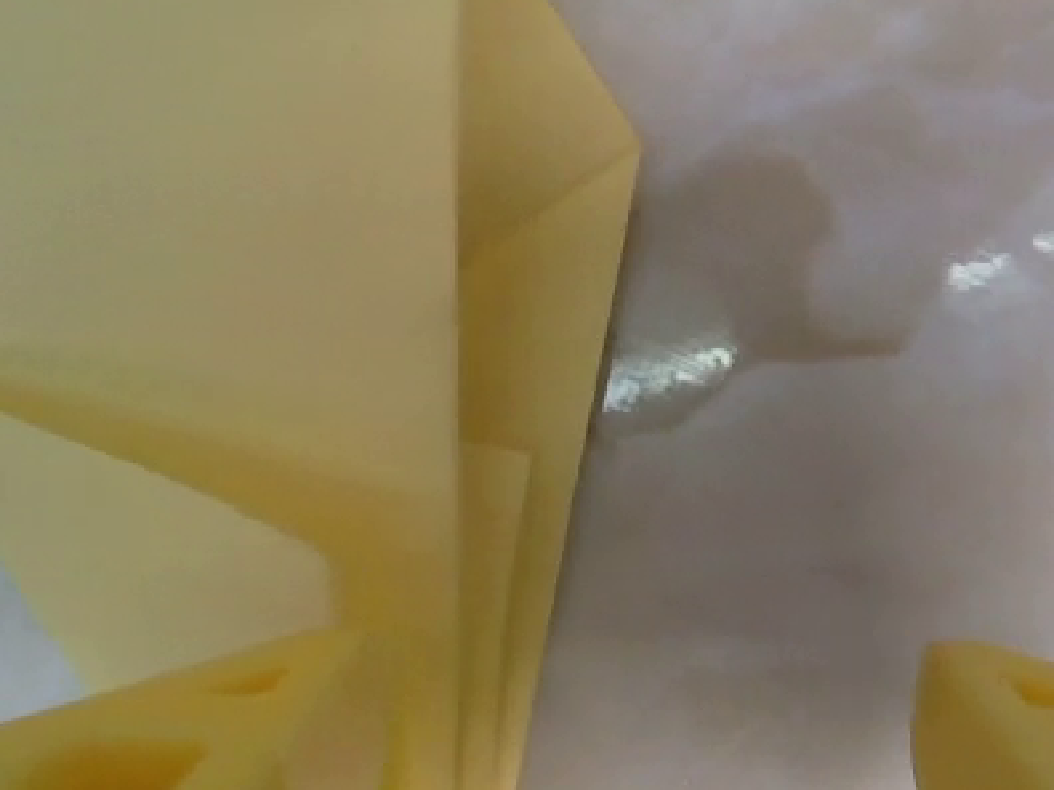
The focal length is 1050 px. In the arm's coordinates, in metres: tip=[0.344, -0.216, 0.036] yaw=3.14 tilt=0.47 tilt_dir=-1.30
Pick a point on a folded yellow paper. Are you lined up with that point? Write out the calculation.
Folded yellow paper: at (155, 57)
Where the gripper would land: (685, 595)
Offset right in the picture ≈ -0.066 m
Offset up in the picture ≈ 0.065 m
Picture right, in the arm's axes = (cos(yaw), sin(yaw)) = (cos(3.14), sin(3.14)) = (-1.000, 0.002)
Picture up, in the arm's axes = (-sin(yaw), cos(yaw)) = (-0.002, -1.000)
Move = offset right · picture right + offset up · picture up = -0.066 · (-1.000, 0.002) + 0.065 · (-0.002, -1.000) = (0.066, -0.065) m
Target = tip + move = (0.344, -0.216) + (0.066, -0.065) = (0.410, -0.281) m
Length of the move = √(0.066² + (-0.065)²) = 0.093 m
Lined up (within 0.02 m)? 0.093 ≥ 0.02, so no
